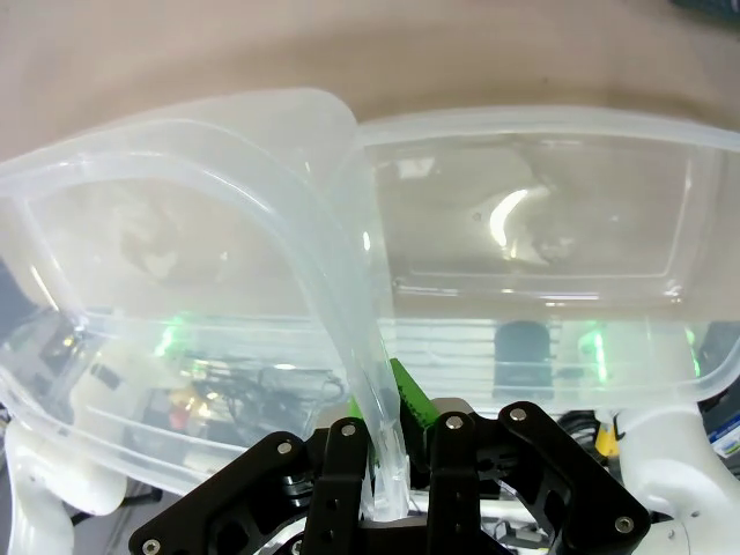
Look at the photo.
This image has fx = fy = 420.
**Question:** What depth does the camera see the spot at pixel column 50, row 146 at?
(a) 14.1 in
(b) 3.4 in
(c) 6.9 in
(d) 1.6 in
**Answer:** a

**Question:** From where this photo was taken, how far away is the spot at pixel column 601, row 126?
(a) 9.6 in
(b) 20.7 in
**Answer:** a

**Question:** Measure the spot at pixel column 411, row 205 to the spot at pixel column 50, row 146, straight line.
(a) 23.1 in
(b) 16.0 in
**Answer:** b

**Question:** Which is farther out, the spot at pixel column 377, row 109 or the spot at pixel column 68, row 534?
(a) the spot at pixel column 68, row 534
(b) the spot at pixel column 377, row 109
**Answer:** a

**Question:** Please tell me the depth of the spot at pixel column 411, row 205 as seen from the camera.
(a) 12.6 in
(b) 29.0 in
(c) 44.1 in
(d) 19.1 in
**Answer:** a

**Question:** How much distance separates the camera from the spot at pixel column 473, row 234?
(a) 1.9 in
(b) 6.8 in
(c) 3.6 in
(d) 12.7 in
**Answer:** d

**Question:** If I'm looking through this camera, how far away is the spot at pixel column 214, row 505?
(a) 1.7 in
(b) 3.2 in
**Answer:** b

